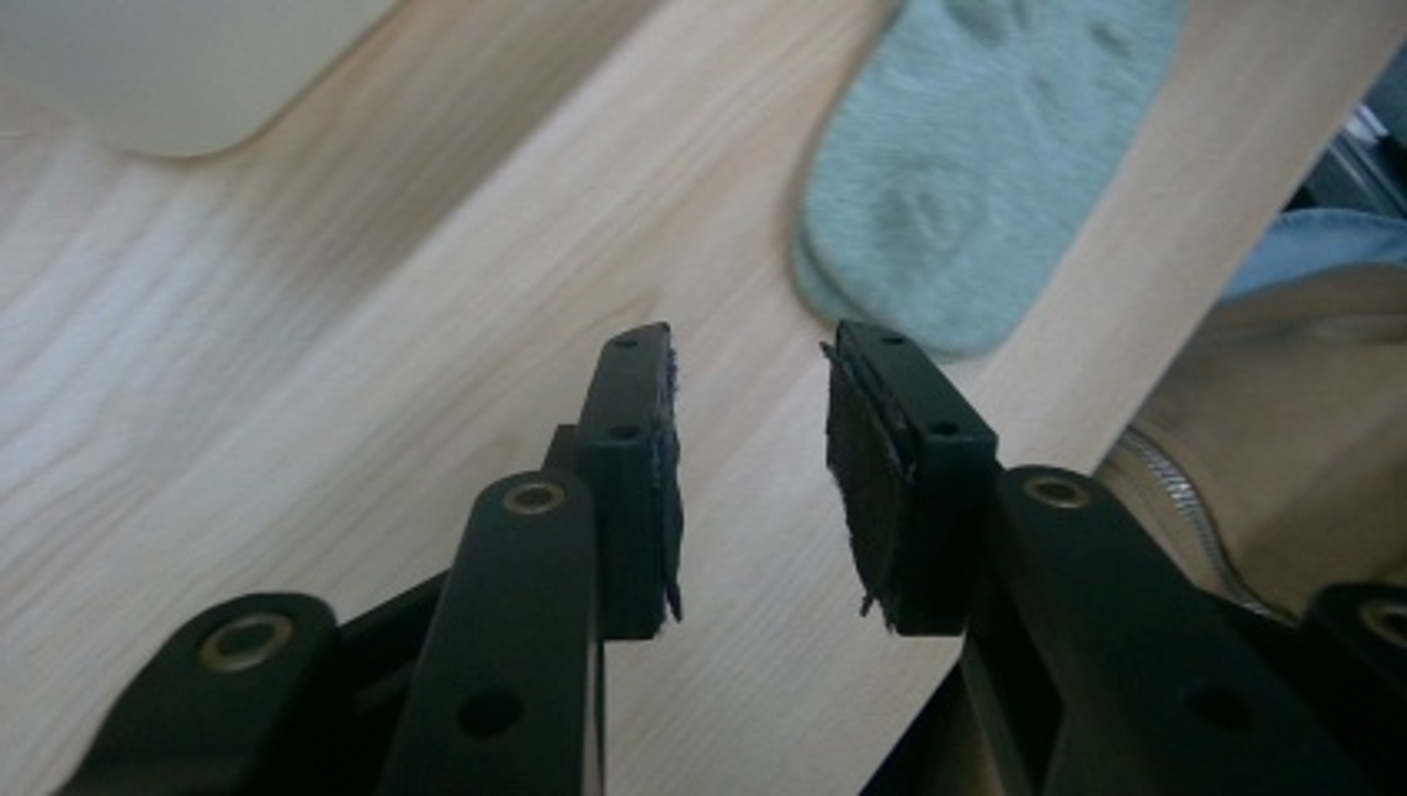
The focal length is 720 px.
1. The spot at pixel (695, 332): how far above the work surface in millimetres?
0
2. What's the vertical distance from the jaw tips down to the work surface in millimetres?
71
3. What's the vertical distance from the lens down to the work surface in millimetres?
178
